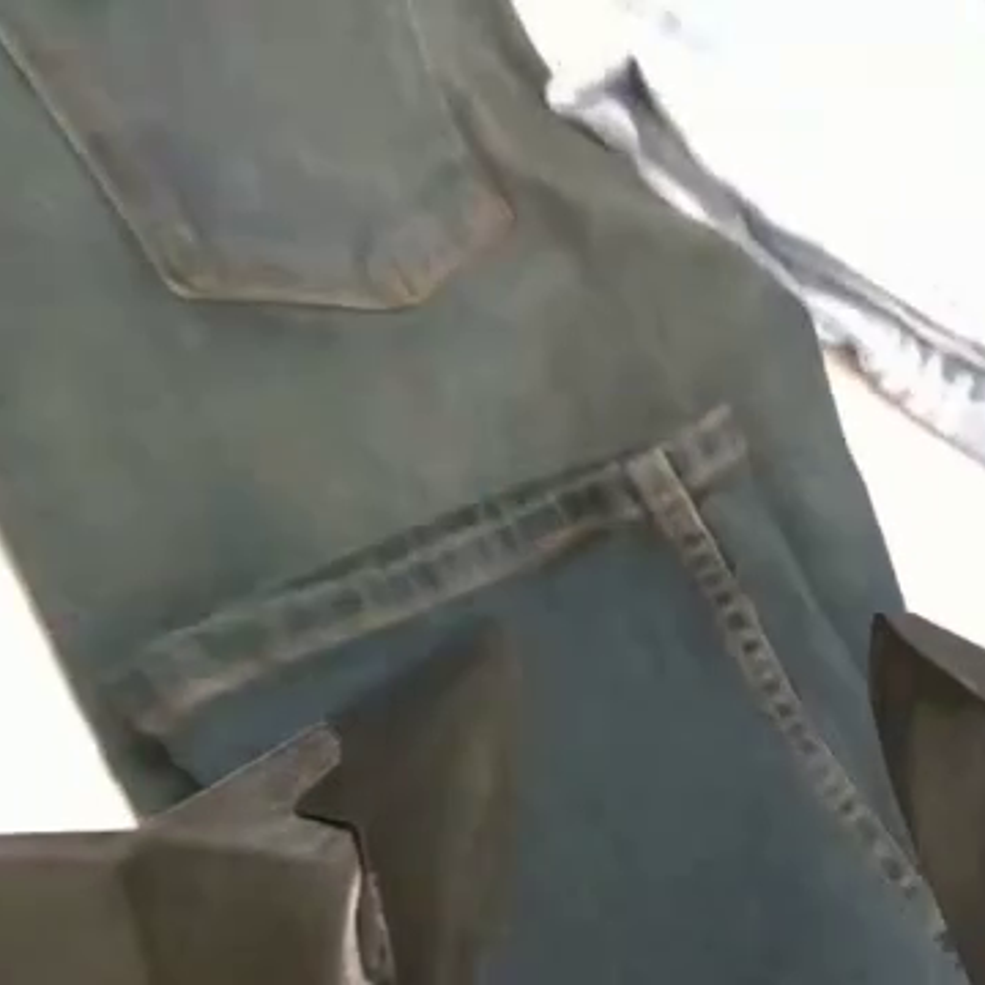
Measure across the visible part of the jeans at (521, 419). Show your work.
Physical span ~ 27.5 cm
Edge pixels: (51, 632), (789, 299)
Apparent span = sqrt((789 - 51)**2 + (632 - 299)**2) = 810 px
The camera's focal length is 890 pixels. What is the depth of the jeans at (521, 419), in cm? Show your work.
Depth = focal length * physical span / apparent span = 890 * 27.5 / 810 = 30.2 cm
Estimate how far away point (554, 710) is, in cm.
27.7
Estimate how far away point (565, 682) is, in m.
0.28
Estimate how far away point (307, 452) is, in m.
0.27
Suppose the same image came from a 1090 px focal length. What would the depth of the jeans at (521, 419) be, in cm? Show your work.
Depth = focal length * physical span / apparent span = 1090 * 27.5 / 810 = 37.0 cm
